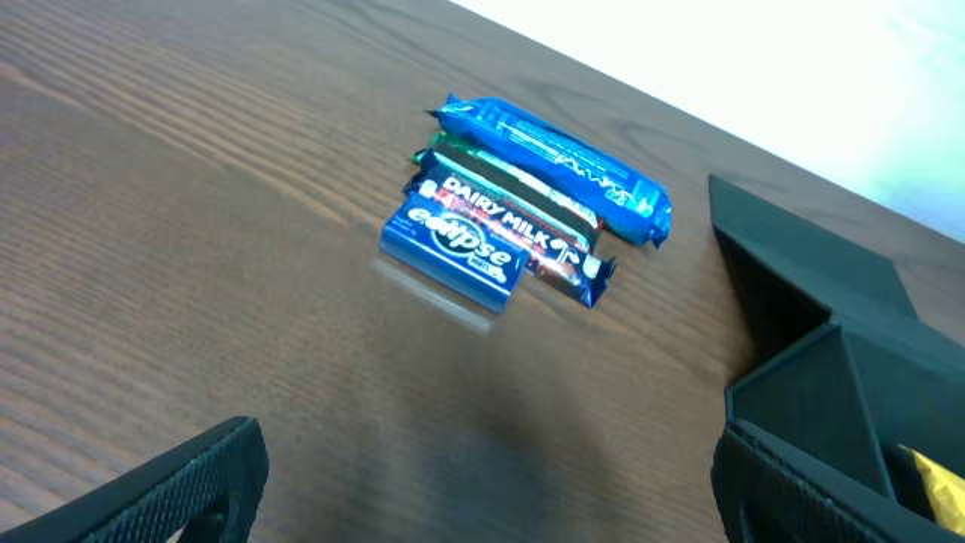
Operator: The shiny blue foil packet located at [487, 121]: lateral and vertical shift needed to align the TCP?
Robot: right by 0.1 cm and up by 1.7 cm
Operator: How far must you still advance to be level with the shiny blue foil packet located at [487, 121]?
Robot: approx. 27.1 cm
